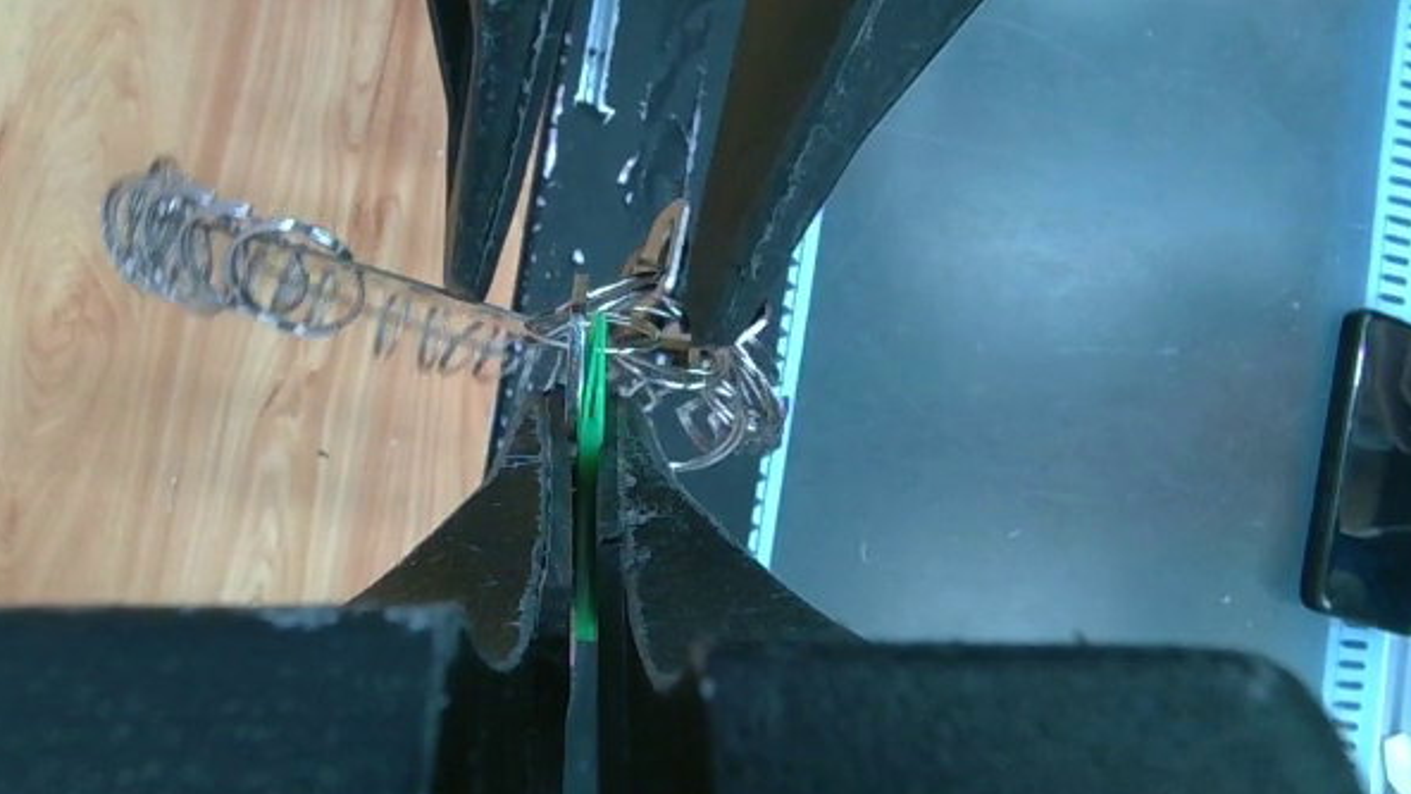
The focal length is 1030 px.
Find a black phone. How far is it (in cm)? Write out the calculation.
Position in the image: (1374, 532)
Edges: (1359, 624), (1406, 323)
Span in the image = √((1406 - 1359)² + (624 - 323)²) = 305 px
True span ≈ 16.4 cm
Depth = focal length × true span / span in the image = 1030 × 16.4 / 305 = 55.4 cm
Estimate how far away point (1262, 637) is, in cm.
53.4
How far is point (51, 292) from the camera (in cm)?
37.8
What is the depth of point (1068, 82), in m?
0.506
